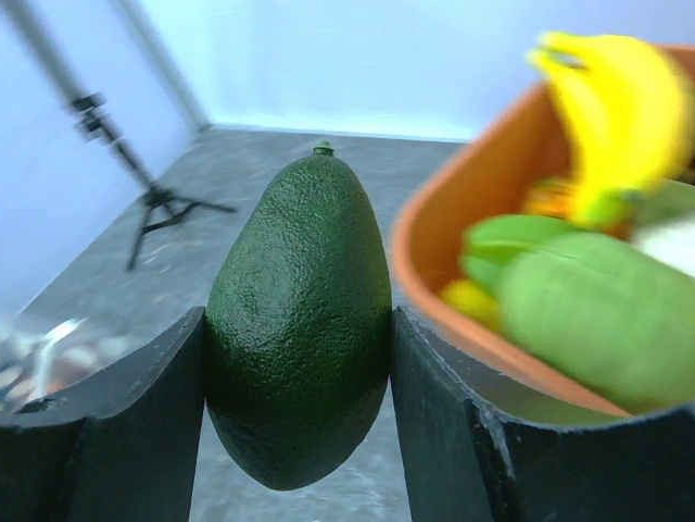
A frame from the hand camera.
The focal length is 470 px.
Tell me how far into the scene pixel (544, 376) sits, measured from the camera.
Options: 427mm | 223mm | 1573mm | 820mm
223mm

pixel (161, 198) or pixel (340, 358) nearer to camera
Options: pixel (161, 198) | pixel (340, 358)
pixel (340, 358)

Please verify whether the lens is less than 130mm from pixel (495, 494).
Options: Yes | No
Yes

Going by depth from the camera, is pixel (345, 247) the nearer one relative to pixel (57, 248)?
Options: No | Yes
Yes

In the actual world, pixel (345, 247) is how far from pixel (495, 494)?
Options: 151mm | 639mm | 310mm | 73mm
73mm

